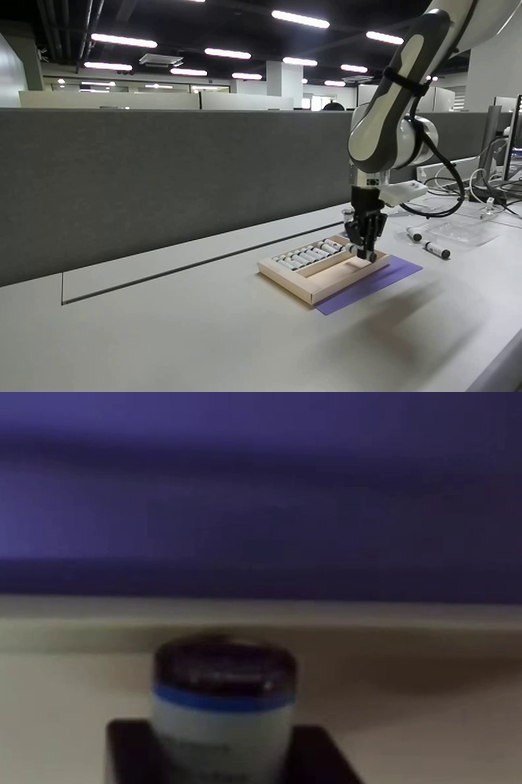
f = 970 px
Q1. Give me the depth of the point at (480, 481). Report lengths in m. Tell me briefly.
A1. About 0.207 metres from the camera.

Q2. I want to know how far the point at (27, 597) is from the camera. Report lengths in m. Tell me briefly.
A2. Maybe 0.191 metres.

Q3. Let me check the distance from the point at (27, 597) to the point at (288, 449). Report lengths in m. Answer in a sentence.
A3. My estimate is 0.059 metres.

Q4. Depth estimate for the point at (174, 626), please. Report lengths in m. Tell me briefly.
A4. 0.184 metres from the camera.

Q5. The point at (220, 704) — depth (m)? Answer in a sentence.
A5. The depth is 0.154 metres.

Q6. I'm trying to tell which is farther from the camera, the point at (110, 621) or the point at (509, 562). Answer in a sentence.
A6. I think the point at (509, 562).

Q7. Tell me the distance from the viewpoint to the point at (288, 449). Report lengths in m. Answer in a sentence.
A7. I'd estimate 0.198 metres.

